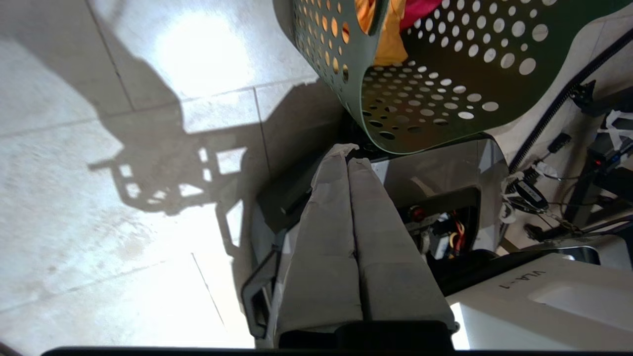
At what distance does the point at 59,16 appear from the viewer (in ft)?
1.517

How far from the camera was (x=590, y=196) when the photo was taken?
113.0cm

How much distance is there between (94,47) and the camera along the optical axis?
496 mm

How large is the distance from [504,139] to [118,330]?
1.234m

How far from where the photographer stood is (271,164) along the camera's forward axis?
71.7cm

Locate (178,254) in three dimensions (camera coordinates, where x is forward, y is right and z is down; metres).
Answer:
(0.757, -0.323, 0.175)

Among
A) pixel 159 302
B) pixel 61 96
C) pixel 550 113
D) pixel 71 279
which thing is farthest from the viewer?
pixel 550 113

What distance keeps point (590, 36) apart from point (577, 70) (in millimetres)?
94

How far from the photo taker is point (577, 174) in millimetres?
1215

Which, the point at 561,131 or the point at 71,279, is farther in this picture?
the point at 561,131

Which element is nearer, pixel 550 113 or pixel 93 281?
pixel 93 281

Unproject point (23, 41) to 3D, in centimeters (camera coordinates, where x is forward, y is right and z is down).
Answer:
(46.2, -42.0, -20.1)

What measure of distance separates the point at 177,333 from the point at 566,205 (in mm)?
1414

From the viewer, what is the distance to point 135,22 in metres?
0.500

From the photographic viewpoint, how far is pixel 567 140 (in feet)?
3.455

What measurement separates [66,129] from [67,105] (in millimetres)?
42

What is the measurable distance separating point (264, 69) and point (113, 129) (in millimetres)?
291

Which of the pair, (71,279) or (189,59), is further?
(71,279)

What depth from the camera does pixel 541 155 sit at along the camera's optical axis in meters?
1.073

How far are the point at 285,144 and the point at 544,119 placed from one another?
33.98 inches

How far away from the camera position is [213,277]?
836mm

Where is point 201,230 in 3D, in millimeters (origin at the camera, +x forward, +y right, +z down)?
(744, -265, 114)

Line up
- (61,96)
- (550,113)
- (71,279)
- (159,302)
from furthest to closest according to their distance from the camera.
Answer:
(550,113)
(159,302)
(71,279)
(61,96)
